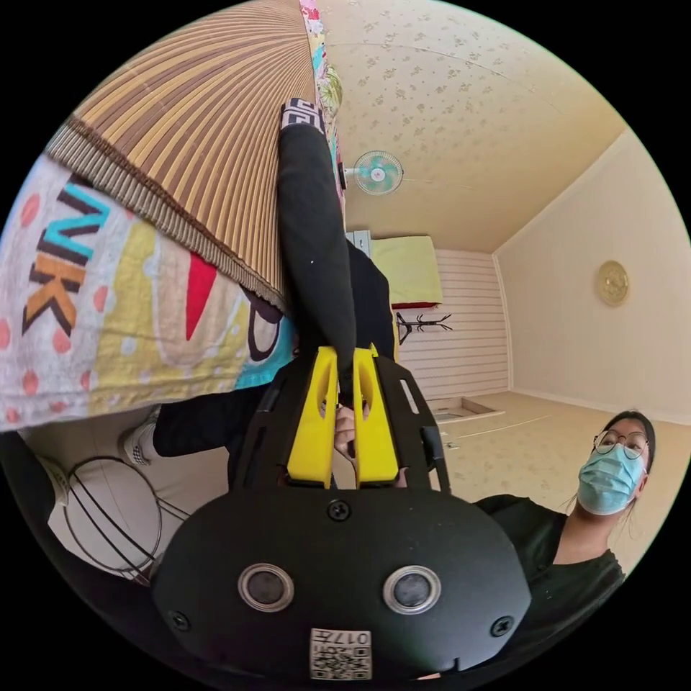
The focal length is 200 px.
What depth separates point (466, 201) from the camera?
1.867 meters

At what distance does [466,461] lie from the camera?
1.105 meters

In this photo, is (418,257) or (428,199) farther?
(418,257)

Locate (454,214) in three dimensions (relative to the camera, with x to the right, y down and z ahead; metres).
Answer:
(1.416, -1.915, 2.151)

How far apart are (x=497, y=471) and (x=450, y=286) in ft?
9.464

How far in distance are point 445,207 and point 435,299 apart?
1297 millimetres

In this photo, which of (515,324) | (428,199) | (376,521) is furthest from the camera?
(515,324)

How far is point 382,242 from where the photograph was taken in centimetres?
276.8

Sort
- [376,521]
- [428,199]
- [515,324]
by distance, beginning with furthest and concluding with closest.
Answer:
[515,324] → [428,199] → [376,521]

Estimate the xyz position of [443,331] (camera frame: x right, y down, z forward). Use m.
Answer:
(1.469, -0.368, 3.017)

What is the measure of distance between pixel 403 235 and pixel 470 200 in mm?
1142

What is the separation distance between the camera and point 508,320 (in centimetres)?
287.6

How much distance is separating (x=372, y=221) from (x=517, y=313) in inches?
108.22

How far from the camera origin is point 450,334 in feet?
9.847

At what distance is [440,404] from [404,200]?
293.1cm

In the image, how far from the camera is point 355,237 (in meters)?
2.611

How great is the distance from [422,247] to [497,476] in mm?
2997

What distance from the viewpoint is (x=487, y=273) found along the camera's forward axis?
2.956 meters

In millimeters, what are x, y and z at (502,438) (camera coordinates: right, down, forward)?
(1244, 691, 1299)

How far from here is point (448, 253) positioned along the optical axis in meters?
3.021

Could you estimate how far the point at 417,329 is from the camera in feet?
10.061

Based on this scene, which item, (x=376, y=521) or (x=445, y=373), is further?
(x=445, y=373)

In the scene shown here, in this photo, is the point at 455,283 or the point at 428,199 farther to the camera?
the point at 455,283
